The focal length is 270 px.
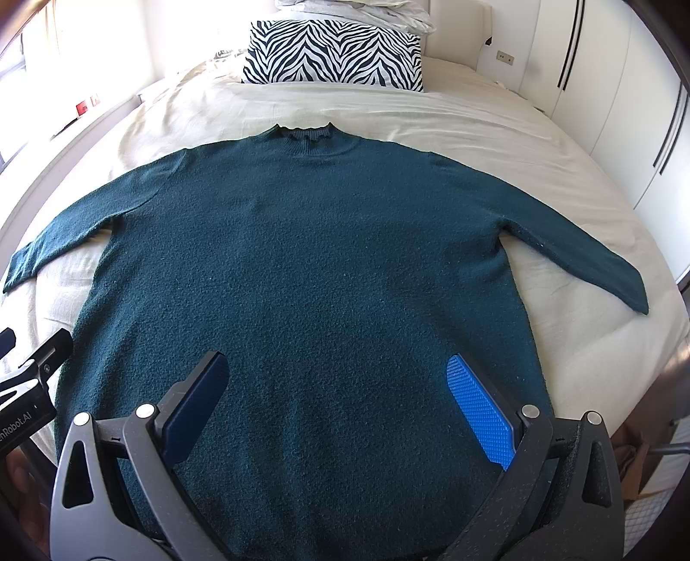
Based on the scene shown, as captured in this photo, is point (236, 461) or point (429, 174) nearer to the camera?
point (236, 461)

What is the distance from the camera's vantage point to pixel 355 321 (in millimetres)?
195

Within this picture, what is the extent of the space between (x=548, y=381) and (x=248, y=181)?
389 mm

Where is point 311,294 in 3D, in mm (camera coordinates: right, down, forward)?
(-20, 12, 208)

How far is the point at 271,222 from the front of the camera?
0.254 m

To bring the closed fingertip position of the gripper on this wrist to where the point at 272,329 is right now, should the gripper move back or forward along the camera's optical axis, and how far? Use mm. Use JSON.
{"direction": "forward", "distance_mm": 60}

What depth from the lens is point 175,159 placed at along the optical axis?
1.025 feet

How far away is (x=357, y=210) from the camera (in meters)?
0.269

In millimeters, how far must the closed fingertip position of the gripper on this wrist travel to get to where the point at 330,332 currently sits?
61

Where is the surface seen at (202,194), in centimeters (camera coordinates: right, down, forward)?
(-16.0, -9.9, 27.6)

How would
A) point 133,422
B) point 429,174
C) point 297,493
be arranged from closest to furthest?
1. point 133,422
2. point 297,493
3. point 429,174

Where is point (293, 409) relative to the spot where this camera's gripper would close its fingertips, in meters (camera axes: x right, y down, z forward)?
(-0.030, 0.047, 0.027)

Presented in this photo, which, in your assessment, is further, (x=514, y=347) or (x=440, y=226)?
(x=440, y=226)

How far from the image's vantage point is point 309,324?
0.193 metres

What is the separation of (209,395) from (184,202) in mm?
261

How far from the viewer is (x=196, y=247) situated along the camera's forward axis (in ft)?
0.758

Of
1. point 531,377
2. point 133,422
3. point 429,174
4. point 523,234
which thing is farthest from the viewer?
point 429,174

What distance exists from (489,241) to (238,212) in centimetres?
26.5

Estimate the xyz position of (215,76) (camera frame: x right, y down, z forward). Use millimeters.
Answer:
(-460, -762, 708)

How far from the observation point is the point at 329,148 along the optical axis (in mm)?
350

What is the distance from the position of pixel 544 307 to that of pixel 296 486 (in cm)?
28.3

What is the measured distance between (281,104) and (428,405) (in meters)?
0.584

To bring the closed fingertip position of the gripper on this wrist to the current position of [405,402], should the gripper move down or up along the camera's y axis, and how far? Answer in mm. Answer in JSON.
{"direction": "down", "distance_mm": 46}

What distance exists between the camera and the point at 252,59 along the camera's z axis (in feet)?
1.919

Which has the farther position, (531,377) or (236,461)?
(531,377)

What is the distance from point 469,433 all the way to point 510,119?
837 mm

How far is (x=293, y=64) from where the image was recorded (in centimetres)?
59.6
